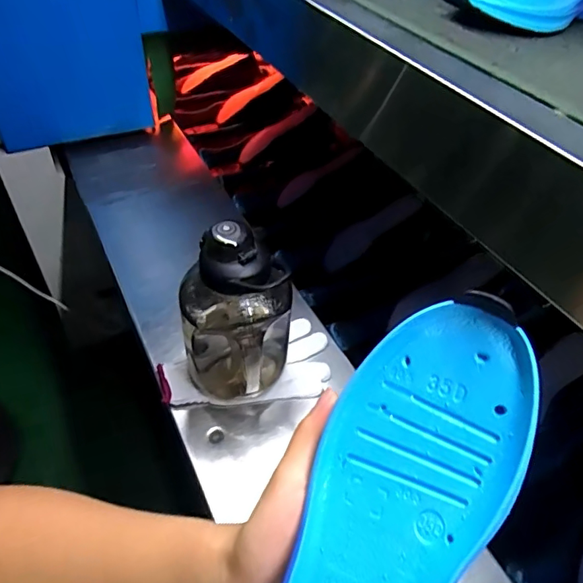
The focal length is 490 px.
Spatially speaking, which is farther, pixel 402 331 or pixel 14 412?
pixel 14 412

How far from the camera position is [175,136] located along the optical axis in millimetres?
1153

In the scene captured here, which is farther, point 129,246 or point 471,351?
point 129,246

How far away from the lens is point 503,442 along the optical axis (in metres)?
0.233

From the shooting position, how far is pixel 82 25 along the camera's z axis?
3.034ft

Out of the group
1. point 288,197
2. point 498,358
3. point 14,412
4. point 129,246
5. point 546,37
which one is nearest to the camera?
point 498,358

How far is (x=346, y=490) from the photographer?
0.255 metres

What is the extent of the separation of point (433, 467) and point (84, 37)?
1039 mm

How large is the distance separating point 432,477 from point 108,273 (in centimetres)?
112.2

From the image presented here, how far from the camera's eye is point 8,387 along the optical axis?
1.408m

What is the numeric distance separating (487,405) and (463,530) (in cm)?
5.7

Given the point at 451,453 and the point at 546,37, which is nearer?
the point at 451,453

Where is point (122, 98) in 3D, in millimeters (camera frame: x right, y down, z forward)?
(-391, -448, 1137)

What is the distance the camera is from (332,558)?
0.246 m

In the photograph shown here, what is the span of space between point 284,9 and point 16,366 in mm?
1236

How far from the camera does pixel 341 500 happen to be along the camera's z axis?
25.3 centimetres

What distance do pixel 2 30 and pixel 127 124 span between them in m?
0.310

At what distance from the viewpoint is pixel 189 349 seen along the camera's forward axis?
66.5cm

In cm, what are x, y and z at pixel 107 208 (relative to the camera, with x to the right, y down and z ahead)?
(-32.7, -15.0, 89.2)

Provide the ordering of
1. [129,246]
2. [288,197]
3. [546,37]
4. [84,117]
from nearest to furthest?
1. [546,37]
2. [129,246]
3. [288,197]
4. [84,117]

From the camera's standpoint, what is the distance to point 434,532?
0.237 m

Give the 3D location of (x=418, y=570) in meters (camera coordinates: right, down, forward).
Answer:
(0.059, 0.129, 0.235)

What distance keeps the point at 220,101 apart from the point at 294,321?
31.84 inches
